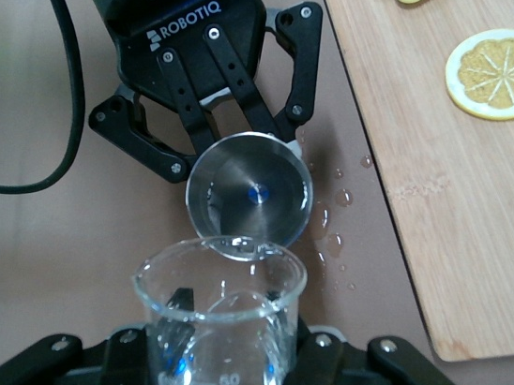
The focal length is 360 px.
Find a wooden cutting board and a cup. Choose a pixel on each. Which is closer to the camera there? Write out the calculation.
Wooden cutting board: at (470, 184), depth: about 20.4 cm
Cup: at (218, 295), depth: about 15.4 cm
Compare the depths: 15.4 < 20.4
Answer: cup
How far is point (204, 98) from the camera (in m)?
0.181
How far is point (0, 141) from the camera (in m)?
0.412
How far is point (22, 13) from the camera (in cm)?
47.4
